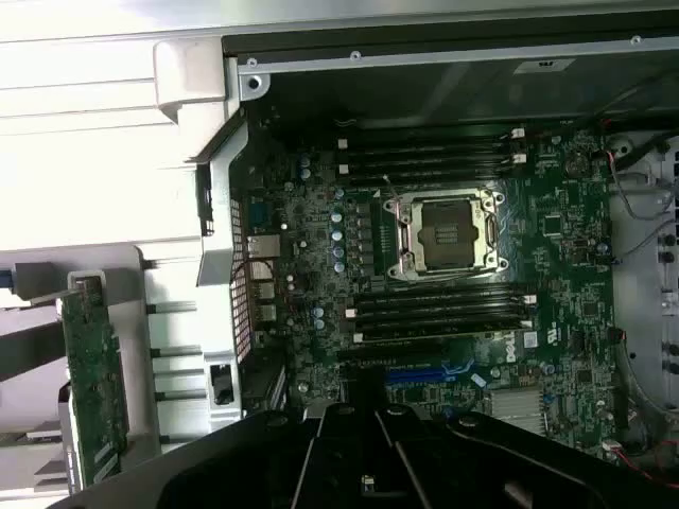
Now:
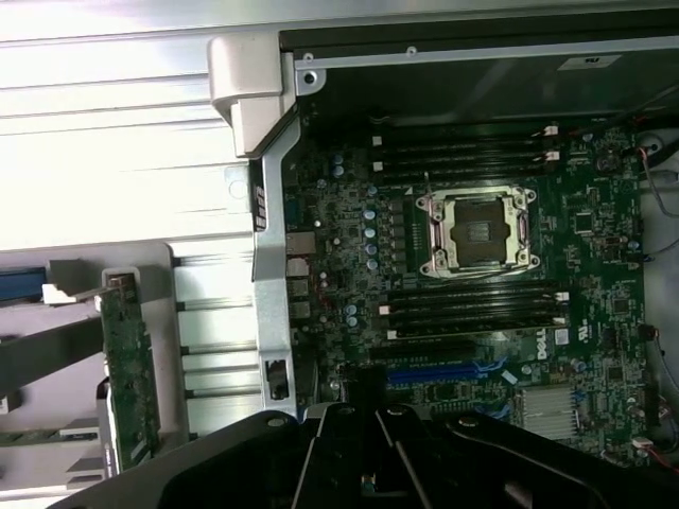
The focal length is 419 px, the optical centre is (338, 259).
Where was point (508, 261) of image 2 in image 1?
[476, 264]
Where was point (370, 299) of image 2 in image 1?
[338, 302]
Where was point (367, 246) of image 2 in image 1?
[335, 249]
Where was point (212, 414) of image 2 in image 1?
[183, 416]
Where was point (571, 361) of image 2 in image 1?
[540, 363]
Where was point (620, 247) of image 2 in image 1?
[588, 250]
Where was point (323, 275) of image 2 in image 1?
[289, 278]
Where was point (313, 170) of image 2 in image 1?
[280, 172]
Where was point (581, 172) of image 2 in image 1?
[550, 174]
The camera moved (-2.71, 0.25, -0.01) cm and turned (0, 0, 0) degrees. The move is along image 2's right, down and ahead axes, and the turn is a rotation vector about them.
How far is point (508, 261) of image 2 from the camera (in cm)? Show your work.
Match in image 1: (476, 264)
Lens distortion: small
Corrected for the turn = (476, 264) rotated by (0, 0, 0) degrees = (476, 264)
Parallax in x = 476 − 508 = -32 px
Pixels from centre = 476 − 338 = 138 px
Depth = (focal length × move right − pixels from centre × move ahead) ÷ parallax = (419 × (-2.71) − 138 × (-0.01)) ÷ (-32) = (-1135.49 − (-1.38)) ÷ (-32) = -1134.11 ÷ (-32) = 35.4 cm
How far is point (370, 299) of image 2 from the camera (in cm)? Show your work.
Match in image 1: (338, 302)
Lens distortion: small
Corrected for the turn = (338, 302) rotated by (0, 0, 0) degrees = (338, 302)
Parallax in x = 338 − 370 = -32 px
Pixels from centre = 338 − 338 = 0 px
Depth = (focal length × move right − pixels from centre × move ahead) ÷ parallax = (419 × (-2.71) − 0 × (-0.01)) ÷ (-32) = (-1135.49 − 0) ÷ (-32) = -1135.49 ÷ (-32) = 35.5 cm
